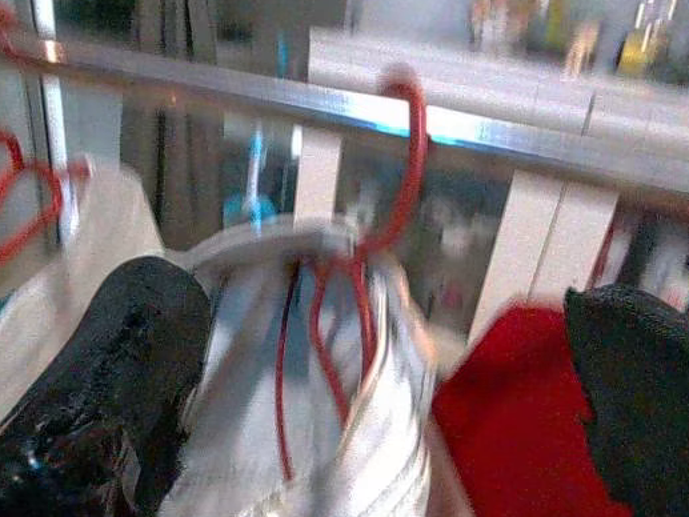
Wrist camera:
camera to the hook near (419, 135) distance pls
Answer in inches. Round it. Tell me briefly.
The camera is 7 inches from the hook near (419, 135).
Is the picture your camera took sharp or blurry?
It's rather blurry and grainy, with smearing that looks like motion blur.
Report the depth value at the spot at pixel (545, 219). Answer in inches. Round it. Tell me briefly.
It's 29 inches away.
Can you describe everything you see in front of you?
A shiny metal rail runs across the view, with red hangers hooked on it and a pale garment hanging in the middle. Two dark gripper fingers reach in from the lower left and right, and there is bright red material near the right one. Behind the rail are white-framed panels with dark, glassy areas between them.
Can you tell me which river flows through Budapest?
The Danube flows through Budapest.
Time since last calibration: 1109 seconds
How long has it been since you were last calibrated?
1109 seconds
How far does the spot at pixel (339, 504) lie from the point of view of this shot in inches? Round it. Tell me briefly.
Approximately 7 inches.
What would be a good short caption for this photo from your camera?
A robot gripper reaches toward a pale garment on a red hanger.
